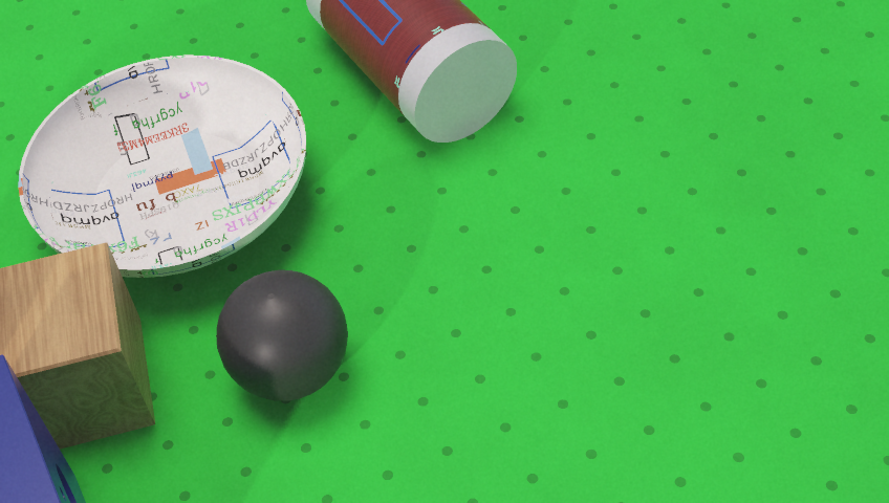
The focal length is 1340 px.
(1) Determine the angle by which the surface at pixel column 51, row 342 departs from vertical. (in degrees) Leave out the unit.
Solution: 90
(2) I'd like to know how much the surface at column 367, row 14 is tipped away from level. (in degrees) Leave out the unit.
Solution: 42
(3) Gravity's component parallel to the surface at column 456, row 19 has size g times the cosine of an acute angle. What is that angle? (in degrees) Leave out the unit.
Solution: 72
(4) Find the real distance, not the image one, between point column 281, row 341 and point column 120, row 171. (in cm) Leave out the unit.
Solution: 17.6
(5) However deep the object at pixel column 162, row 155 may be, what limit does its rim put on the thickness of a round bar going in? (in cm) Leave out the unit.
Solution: 13.5
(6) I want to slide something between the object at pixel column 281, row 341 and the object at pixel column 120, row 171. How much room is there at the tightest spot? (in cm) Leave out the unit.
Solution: 2.5
